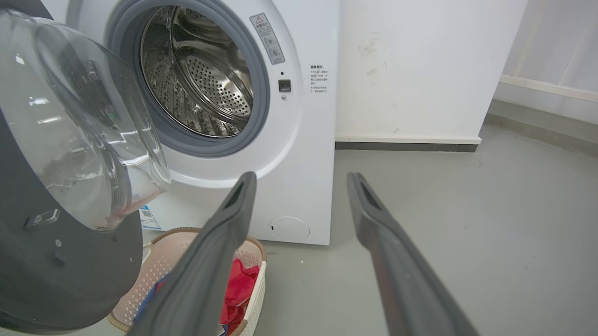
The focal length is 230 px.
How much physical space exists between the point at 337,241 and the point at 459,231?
39.7 cm

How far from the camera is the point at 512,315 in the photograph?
20.38 inches

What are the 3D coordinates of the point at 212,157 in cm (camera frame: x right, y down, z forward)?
(-20.6, -2.1, 55.9)

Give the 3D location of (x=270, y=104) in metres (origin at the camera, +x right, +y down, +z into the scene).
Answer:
(-0.053, -0.123, 0.463)

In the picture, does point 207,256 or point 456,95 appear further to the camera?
point 456,95

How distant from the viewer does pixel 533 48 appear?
120.8 cm

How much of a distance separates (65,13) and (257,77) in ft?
1.226

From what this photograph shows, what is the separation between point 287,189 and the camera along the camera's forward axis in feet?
1.846

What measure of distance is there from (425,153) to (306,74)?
92.9 cm

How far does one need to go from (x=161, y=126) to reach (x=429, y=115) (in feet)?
3.394

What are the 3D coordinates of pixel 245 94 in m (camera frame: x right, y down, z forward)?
(-0.187, -0.261, 0.841)

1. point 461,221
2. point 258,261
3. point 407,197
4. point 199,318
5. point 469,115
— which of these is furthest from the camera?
point 469,115

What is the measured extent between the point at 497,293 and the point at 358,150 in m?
0.750

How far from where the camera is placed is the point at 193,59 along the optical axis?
2.544 feet

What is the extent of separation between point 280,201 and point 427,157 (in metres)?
0.823

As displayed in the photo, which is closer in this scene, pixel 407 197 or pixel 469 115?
pixel 407 197

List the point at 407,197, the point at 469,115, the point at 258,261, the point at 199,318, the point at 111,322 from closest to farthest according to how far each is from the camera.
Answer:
the point at 199,318, the point at 111,322, the point at 258,261, the point at 407,197, the point at 469,115

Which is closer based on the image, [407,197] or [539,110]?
[407,197]

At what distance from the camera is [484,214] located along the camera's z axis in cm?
77.5

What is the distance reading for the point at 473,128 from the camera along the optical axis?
1027 mm

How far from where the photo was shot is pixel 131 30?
0.442 m

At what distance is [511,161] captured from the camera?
3.322ft

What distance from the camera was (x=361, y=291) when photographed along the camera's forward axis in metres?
0.589
